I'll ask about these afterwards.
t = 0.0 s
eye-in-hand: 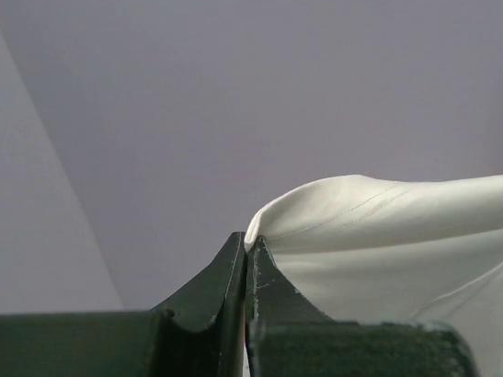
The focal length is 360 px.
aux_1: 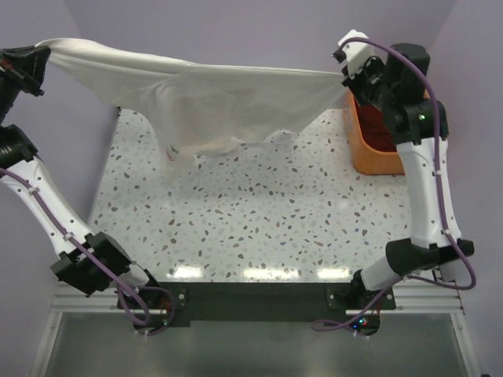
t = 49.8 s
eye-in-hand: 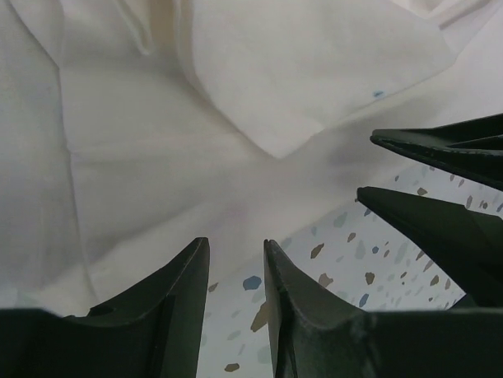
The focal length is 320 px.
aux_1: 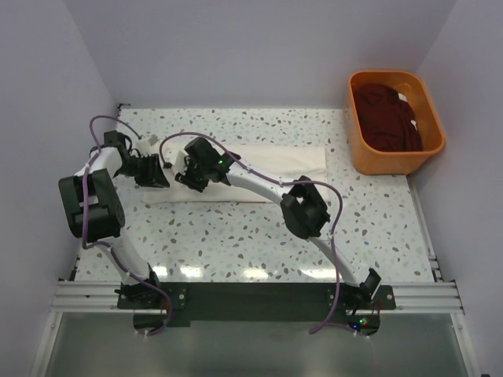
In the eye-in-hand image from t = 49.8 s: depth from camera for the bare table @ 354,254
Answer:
Around 281 mm.
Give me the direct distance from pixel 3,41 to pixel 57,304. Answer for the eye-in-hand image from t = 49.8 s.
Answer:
Around 123 mm.
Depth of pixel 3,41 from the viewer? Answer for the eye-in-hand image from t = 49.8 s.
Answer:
Around 121 mm.
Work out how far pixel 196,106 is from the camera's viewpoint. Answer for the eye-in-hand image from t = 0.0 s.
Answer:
Around 548 mm.
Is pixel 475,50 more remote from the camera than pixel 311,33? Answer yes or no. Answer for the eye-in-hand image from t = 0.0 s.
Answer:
Yes.
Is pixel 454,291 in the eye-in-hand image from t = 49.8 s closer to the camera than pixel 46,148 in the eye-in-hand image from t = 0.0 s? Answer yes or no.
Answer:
Yes.
